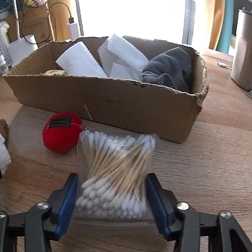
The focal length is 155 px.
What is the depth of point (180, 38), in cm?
97.8
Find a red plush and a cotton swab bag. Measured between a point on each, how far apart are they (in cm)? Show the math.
Red plush: at (62, 132), depth ~ 14.9 cm
Cotton swab bag: at (117, 172), depth ~ 11.2 cm
Difference in the image plane ~ 6.2 cm
Depth difference = 14.9 - 11.2 = 3.7 cm
Straight-line distance = sqrt(difference in the image plane**2 + depth difference**2) = sqrt(6.2**2 + 3.7**2) = 7.2 cm
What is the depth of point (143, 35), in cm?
105.1
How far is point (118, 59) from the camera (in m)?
0.20
